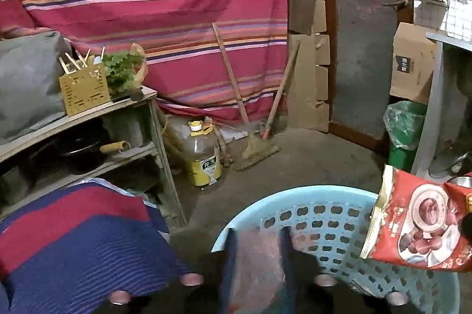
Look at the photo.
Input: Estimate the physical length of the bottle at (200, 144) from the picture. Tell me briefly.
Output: Best guess, 30.1 centimeters.
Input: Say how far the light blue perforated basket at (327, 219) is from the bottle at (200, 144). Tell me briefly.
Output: About 84.1 centimeters, straight-line.
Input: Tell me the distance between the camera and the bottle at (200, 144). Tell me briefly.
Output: Looks like 104.5 centimeters.
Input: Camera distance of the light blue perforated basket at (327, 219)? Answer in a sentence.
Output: The camera is 30.7 centimeters from the light blue perforated basket at (327, 219).
